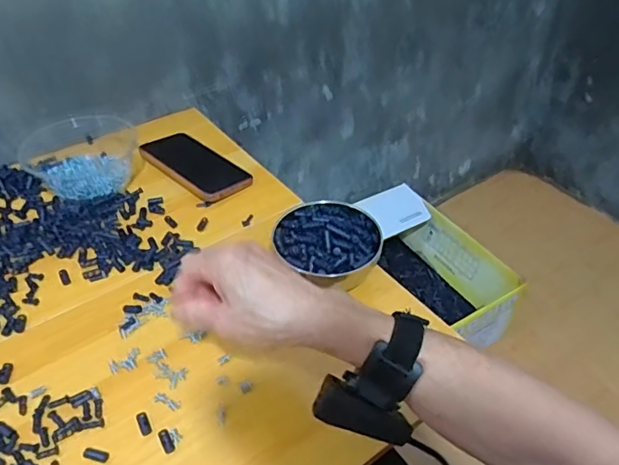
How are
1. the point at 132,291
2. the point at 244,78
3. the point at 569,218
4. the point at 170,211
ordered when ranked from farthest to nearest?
the point at 569,218 → the point at 244,78 → the point at 170,211 → the point at 132,291

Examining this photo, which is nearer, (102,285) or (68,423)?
(68,423)

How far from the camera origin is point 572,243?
1.320 metres

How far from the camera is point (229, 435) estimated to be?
16.61 inches

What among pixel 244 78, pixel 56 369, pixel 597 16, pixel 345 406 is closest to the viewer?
pixel 345 406

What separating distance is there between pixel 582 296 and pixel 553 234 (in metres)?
0.175

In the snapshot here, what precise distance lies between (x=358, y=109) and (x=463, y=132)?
44.0 cm

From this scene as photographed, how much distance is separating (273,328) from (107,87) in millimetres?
542

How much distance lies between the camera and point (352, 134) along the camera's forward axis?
1.092m

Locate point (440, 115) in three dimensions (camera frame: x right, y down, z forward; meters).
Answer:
(0.325, -0.289, 1.260)

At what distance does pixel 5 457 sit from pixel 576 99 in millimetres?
1451

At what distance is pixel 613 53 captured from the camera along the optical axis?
1.237 metres

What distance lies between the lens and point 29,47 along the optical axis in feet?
2.161

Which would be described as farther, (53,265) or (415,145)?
(415,145)

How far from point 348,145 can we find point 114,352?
744 mm

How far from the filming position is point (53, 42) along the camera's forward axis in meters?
0.675

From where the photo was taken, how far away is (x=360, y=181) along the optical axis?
1174 mm

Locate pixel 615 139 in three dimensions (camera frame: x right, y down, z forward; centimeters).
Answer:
(80.8, -24.4, 132.3)

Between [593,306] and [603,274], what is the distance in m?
0.087

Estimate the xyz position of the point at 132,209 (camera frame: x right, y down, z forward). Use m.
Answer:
(-0.216, -0.027, 0.632)

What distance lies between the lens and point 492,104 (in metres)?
1.384

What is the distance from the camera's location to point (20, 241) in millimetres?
586

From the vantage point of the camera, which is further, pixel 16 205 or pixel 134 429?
pixel 16 205
